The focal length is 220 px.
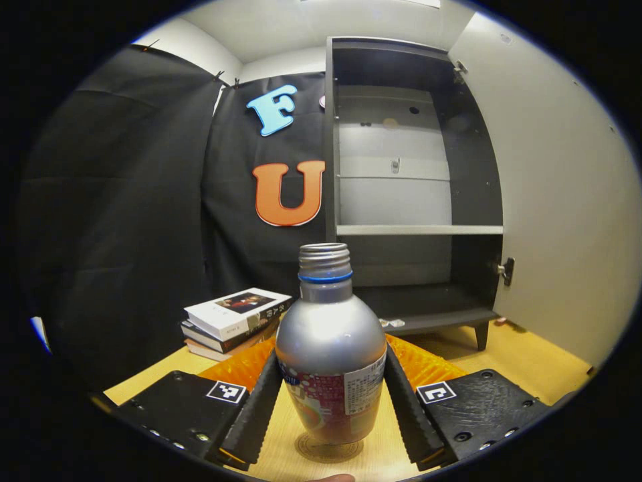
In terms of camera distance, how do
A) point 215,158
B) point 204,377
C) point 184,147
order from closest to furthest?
point 204,377, point 184,147, point 215,158

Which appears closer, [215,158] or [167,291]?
[167,291]

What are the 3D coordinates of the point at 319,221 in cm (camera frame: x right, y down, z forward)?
(-0.7, -8.2, 78.4)

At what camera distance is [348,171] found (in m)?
0.60

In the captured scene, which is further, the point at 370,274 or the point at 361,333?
the point at 370,274

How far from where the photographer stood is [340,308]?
0.10m

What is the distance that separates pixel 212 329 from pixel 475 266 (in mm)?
623

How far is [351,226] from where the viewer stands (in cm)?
33.5

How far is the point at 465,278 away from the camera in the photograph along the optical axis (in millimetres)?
462

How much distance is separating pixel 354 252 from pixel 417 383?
1.696 feet

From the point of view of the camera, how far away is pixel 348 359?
0.270 ft

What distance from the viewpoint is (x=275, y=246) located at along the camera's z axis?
813 millimetres

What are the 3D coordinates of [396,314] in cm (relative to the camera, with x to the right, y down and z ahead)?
(15.0, 16.8, 38.7)

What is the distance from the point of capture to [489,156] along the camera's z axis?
322mm

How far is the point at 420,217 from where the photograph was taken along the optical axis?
0.59 meters

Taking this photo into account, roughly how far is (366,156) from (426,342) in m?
0.62

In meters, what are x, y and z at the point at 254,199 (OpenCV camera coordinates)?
(-0.272, -0.189, 0.826)

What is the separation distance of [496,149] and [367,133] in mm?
406

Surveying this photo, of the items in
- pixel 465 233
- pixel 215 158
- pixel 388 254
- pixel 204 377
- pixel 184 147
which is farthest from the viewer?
pixel 215 158

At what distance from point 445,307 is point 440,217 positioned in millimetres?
332

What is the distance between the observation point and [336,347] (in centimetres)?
8.5

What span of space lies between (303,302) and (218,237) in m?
0.87

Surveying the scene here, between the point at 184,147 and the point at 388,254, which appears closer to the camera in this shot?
the point at 388,254
